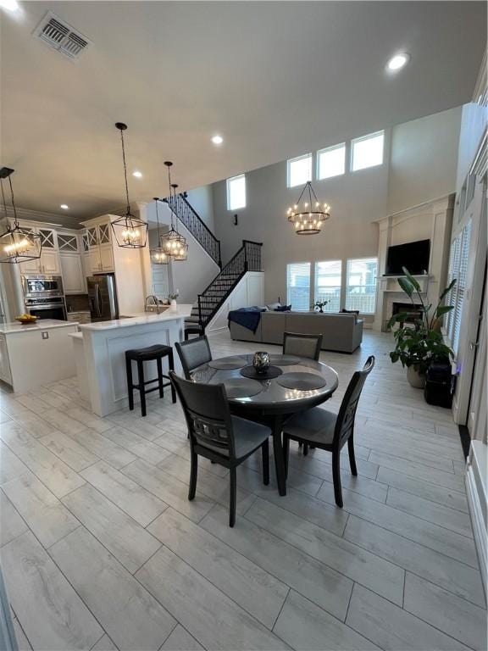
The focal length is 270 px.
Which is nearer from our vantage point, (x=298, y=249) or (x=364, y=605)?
(x=364, y=605)

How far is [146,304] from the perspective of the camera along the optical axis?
19.5ft

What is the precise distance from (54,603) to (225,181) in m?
11.5

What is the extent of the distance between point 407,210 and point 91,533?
8437 millimetres

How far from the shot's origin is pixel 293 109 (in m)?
2.89

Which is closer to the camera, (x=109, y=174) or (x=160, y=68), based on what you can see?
(x=160, y=68)

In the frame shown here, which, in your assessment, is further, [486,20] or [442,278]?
[442,278]

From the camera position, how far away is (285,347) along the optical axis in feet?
9.71

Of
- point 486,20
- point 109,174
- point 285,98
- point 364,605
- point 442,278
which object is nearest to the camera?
point 364,605

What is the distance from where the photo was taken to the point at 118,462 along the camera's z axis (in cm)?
233

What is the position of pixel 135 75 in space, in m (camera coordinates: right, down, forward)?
(-0.96, -2.22, 2.37)

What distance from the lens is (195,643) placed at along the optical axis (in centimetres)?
115

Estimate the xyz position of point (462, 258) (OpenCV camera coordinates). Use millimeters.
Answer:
(3017, -920, 3682)

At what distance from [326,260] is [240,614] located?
28.9 ft

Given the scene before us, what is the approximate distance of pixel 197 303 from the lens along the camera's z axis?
8.55 m

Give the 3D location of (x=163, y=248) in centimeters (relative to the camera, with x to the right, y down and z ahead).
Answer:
(-151, -143, 498)

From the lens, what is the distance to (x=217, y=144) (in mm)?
3547

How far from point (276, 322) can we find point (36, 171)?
200 inches

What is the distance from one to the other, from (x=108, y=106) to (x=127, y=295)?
3875mm

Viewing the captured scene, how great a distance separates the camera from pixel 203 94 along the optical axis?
2.62 metres

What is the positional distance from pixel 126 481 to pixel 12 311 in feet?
18.6

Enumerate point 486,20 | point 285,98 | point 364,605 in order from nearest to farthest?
point 364,605
point 486,20
point 285,98

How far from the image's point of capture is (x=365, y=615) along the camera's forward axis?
1226mm
